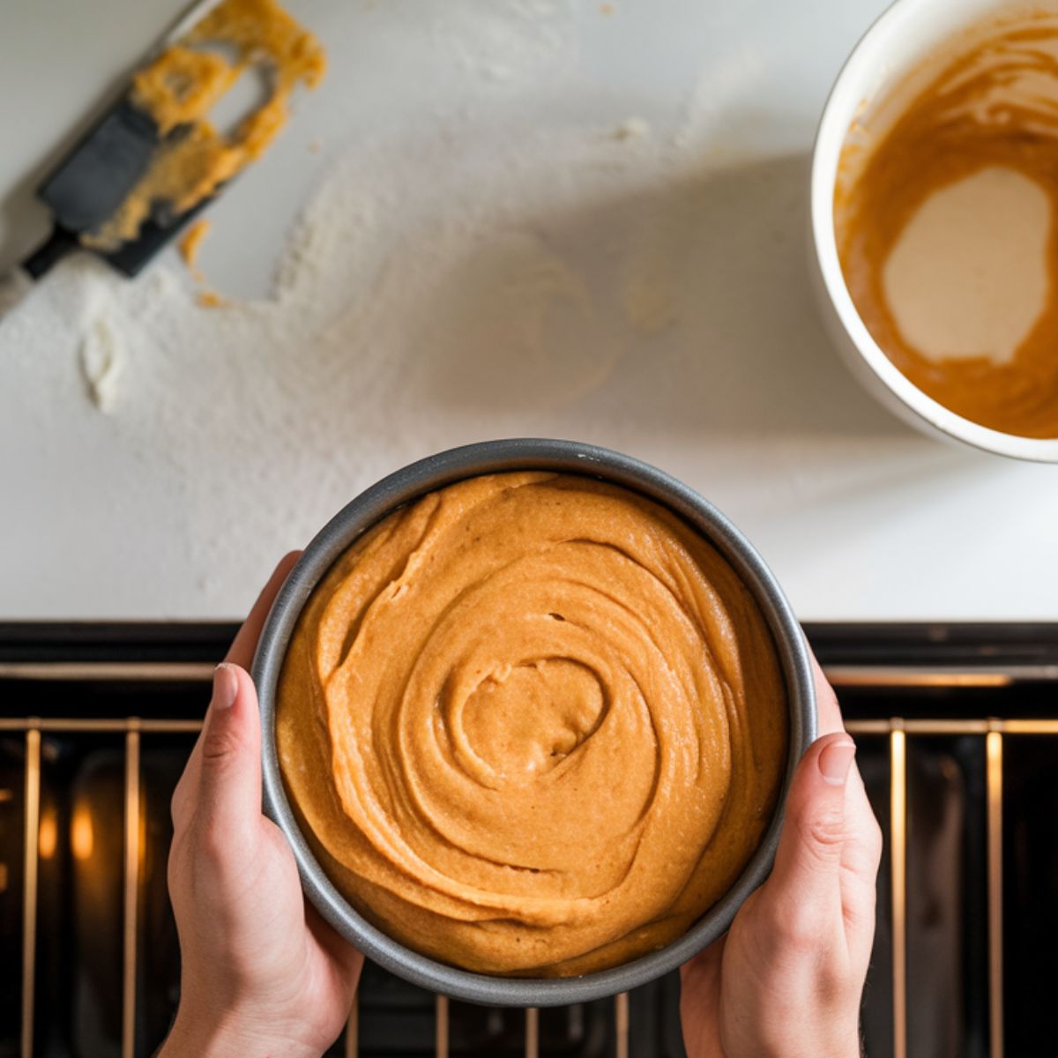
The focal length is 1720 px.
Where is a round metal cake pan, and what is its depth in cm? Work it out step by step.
Location: (446, 476)
Endpoints: (488, 1001), (556, 443)
Span in pixels = √((556 - 488)² + (1001 - 443)²) = 562 px
Physical span ≈ 21.3 cm
Depth = focal length · physical span / span in pixels = 1720 · 21.3 / 562 = 65.2 cm
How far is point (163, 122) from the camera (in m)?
0.81
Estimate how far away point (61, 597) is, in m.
0.82
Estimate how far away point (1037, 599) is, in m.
0.81
